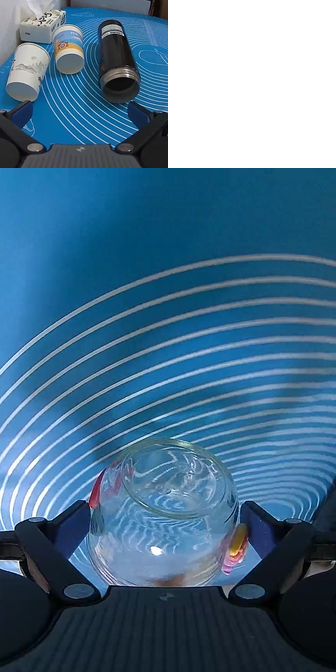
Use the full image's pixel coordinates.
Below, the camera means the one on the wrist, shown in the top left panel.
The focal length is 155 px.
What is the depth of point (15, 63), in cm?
22.4
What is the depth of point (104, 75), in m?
0.214
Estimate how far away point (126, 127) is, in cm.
20.0
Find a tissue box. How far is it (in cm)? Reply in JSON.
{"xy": [42, 24], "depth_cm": 35.4}
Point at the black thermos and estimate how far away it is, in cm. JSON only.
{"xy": [116, 58], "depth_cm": 22.6}
